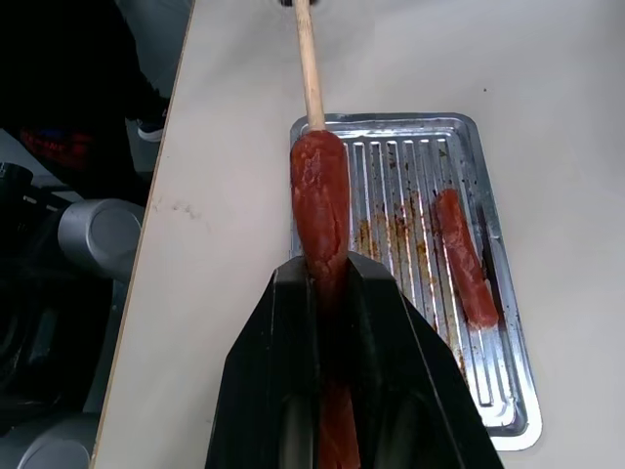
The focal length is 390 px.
Prompt: What's the physical length of the sausage near <476, 298>?
1) 9.3 centimetres
2) 17.3 centimetres
Response: 1)

Prompt: Ignore everything else; how wide is the sausage near <476, 298>?
1) 6.7 centimetres
2) 12.9 centimetres
3) 3.4 centimetres
4) 1.8 centimetres
Response: 4)

Prompt: Tell me: the sausage near <476, 298> or the wooden skewer, which is nearer the camera?
1) the wooden skewer
2) the sausage
Response: 1)

